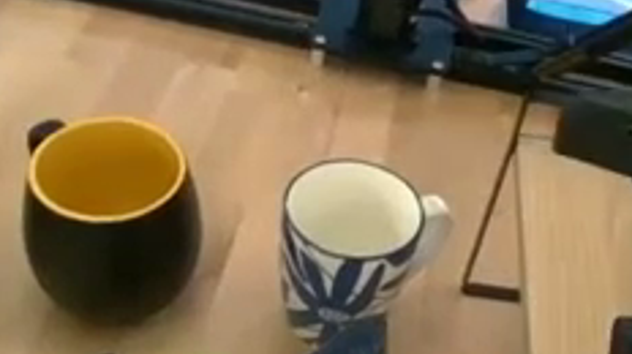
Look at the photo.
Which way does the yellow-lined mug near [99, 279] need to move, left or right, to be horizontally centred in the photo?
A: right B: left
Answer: A
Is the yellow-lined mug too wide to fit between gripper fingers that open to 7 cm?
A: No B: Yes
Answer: B
